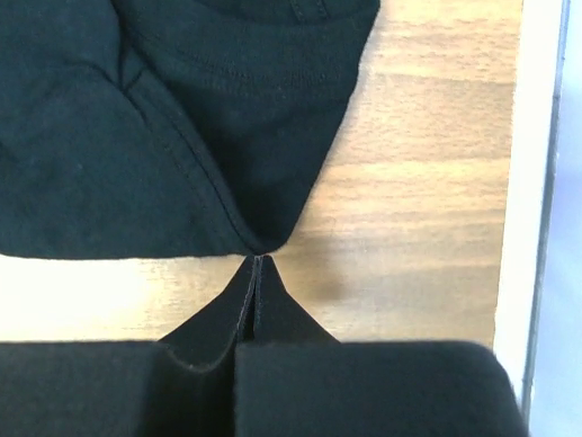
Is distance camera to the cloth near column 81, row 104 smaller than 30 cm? Yes
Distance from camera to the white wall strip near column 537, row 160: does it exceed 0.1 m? Yes
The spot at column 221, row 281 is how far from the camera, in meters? 0.183 m
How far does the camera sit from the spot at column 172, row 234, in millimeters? 164 mm
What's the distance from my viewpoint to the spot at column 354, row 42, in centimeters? 15.2 cm
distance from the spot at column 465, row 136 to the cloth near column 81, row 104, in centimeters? 14.0 cm
